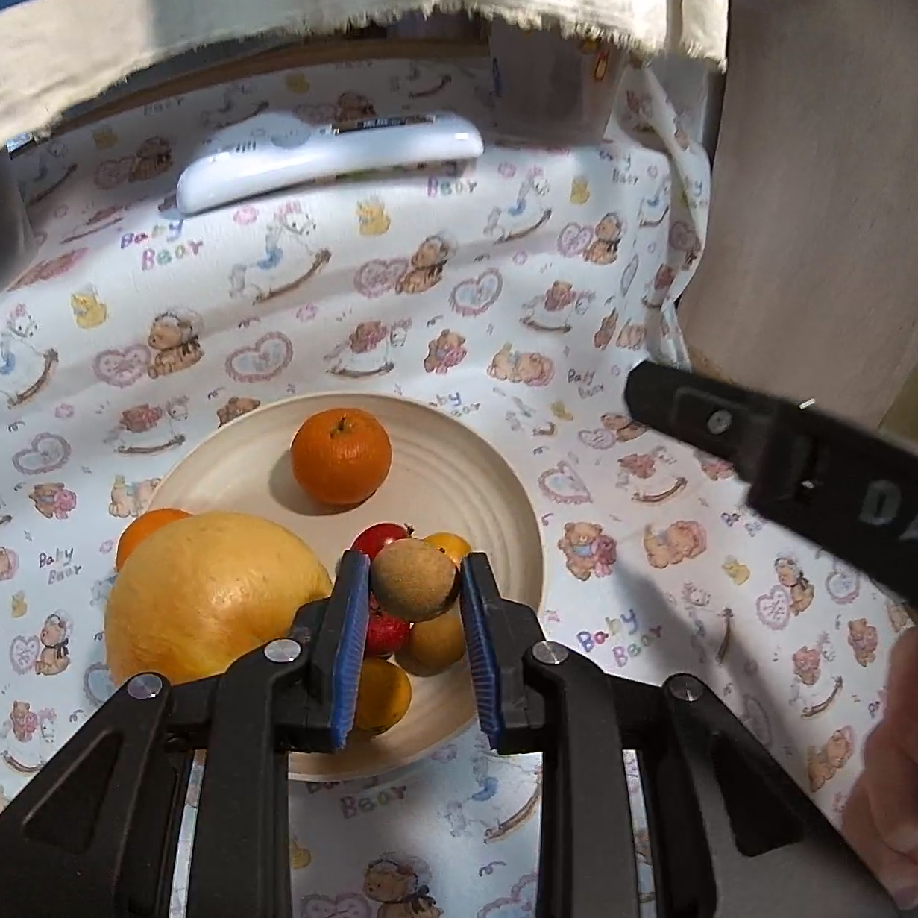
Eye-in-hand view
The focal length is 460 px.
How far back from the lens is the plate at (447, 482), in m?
0.232m.

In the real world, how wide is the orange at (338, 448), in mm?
48mm.

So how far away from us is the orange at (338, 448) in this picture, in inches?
8.2in.

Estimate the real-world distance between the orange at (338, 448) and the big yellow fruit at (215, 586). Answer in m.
0.106m.

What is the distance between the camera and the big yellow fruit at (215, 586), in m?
0.111m.

